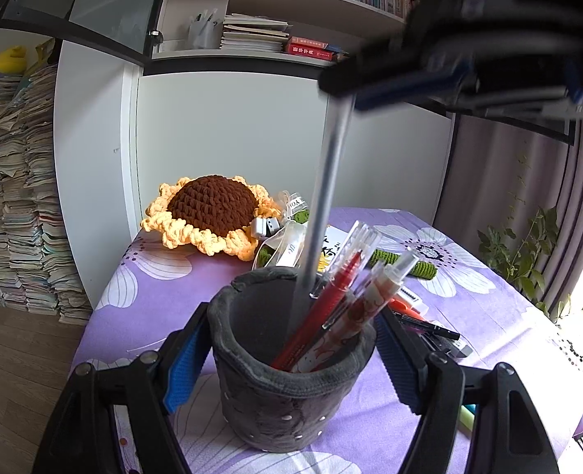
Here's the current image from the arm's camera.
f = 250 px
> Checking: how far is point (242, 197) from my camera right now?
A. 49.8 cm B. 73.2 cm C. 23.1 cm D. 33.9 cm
D
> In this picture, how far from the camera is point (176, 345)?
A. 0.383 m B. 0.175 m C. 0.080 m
C
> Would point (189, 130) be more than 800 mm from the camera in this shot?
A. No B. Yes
A
